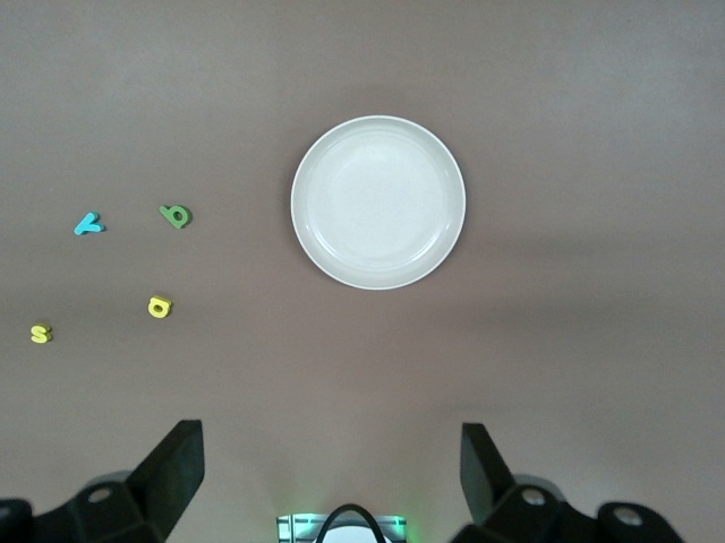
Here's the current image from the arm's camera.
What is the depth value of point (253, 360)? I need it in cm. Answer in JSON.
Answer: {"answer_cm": 58.5}
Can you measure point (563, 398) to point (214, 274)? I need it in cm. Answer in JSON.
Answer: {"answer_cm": 49.4}
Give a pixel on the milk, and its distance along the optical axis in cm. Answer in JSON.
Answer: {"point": null, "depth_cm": null}
